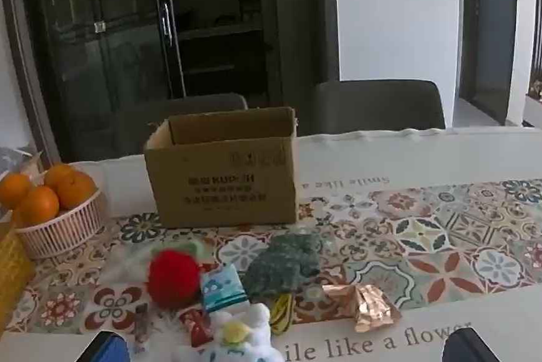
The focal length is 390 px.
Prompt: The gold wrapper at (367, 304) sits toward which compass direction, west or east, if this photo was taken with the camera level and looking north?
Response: east

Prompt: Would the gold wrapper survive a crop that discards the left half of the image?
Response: yes

